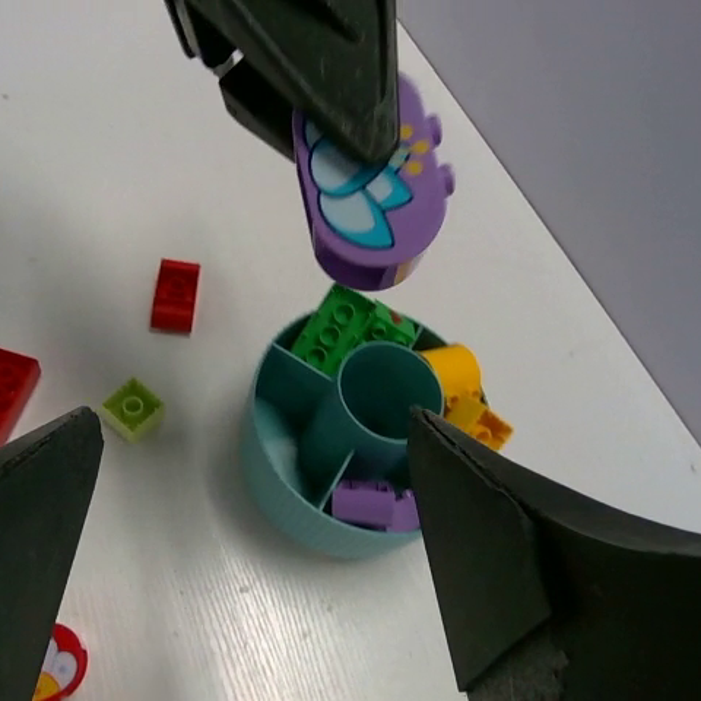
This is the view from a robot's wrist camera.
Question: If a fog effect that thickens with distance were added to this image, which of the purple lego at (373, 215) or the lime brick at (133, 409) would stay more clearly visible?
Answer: the purple lego

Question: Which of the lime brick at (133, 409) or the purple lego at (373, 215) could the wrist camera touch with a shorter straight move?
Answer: the purple lego

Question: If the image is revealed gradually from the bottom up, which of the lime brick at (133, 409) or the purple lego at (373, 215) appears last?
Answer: the purple lego

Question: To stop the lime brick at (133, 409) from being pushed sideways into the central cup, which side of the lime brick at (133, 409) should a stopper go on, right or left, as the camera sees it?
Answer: right

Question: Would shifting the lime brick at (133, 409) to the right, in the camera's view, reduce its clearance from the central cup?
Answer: yes

